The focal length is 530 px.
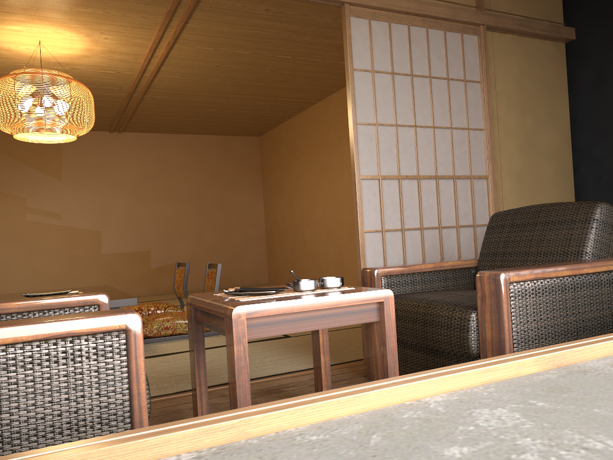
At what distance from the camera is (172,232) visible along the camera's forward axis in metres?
8.31

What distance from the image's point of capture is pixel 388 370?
66.0 inches

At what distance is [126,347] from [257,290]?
65cm

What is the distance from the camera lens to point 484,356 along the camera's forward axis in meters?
1.81

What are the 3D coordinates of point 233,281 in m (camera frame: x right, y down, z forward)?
(-1.20, 0.68, 8.72)

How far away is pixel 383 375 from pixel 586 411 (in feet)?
2.99

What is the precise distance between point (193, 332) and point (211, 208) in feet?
22.5

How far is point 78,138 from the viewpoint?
7754mm

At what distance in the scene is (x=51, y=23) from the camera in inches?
164

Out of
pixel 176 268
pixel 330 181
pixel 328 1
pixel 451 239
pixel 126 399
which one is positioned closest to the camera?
pixel 126 399

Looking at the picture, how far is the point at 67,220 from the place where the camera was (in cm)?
766

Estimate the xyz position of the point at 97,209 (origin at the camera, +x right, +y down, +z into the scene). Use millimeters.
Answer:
(-3082, -462, 7841)

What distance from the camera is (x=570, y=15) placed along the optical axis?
399 centimetres

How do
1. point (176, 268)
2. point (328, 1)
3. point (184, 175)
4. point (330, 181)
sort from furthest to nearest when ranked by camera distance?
point (184, 175) > point (330, 181) > point (176, 268) > point (328, 1)

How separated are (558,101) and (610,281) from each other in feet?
6.93

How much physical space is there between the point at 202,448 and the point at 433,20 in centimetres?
299

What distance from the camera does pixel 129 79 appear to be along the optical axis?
5608 mm

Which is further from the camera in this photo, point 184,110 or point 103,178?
point 103,178

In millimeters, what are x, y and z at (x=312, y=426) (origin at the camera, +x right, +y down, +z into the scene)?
(9, 293, 835)

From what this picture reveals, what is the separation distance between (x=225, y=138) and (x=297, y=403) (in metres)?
8.21

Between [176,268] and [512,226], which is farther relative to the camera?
[176,268]

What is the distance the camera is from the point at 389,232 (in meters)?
3.86

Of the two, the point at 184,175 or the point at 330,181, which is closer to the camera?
the point at 330,181
